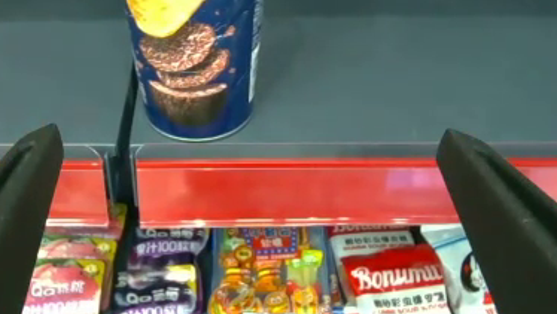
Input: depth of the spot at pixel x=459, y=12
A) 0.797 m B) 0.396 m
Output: B
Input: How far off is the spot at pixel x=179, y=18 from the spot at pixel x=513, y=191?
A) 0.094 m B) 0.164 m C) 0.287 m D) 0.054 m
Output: B
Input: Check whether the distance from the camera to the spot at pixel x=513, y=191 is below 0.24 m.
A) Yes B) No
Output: A
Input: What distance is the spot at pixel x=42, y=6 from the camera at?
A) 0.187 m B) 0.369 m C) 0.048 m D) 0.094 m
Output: B
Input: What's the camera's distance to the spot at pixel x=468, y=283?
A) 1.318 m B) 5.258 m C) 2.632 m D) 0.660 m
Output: D
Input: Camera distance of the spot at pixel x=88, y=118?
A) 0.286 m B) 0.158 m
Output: A
